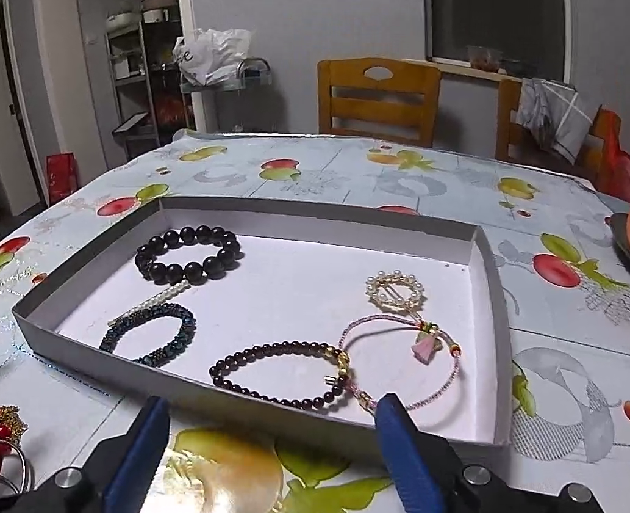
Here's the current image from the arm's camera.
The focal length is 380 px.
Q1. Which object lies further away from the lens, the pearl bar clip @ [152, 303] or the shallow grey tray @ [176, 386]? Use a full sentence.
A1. Of the pearl bar clip @ [152, 303] and the shallow grey tray @ [176, 386], the more remote from the camera is the pearl bar clip.

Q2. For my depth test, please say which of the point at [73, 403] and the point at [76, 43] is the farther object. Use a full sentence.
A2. Comparing the point at [76, 43] and the point at [73, 403], the more distant object is the point at [76, 43].

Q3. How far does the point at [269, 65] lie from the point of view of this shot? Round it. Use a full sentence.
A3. The distance between the lens and the point at [269, 65] is 132 cm.

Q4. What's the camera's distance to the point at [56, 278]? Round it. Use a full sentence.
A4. The depth of the point at [56, 278] is 23 cm.

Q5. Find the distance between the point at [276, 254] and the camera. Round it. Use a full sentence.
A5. The camera is separated from the point at [276, 254] by 30 cm.

